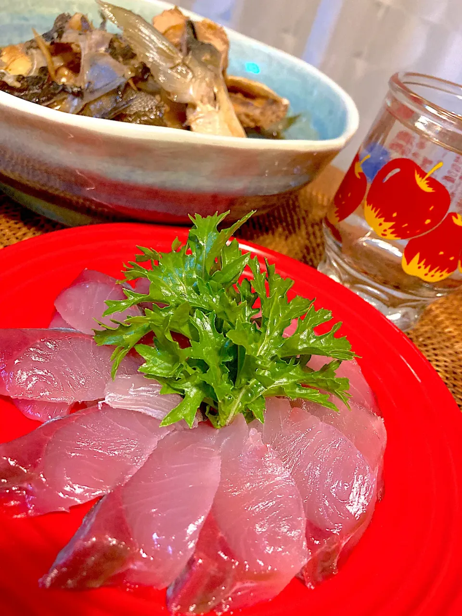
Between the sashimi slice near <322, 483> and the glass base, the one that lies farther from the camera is the glass base.
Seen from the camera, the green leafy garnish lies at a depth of 20.1cm.
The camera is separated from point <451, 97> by 28.7cm.
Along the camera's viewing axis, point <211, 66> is 27.4cm out.
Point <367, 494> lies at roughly 18.9cm from the camera.
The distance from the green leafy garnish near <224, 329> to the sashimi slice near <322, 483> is 5.3cm.
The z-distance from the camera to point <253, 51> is 33.3cm.
